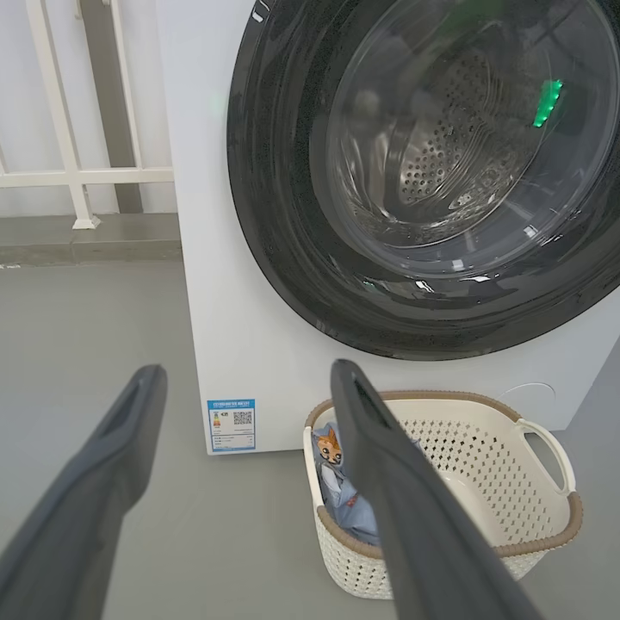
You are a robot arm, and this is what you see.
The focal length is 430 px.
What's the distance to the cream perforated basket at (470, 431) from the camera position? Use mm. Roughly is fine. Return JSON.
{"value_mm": 583}

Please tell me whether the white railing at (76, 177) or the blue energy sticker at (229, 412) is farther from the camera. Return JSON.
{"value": "white railing"}

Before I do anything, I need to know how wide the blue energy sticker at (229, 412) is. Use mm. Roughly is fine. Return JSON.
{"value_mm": 64}

